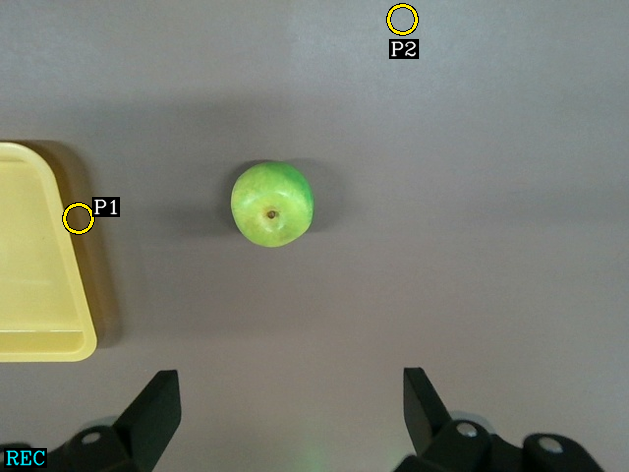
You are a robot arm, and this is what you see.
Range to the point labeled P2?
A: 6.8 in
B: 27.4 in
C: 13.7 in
C: 13.7 in
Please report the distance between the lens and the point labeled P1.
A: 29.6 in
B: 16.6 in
B: 16.6 in
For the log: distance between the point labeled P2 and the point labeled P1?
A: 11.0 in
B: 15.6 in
B: 15.6 in
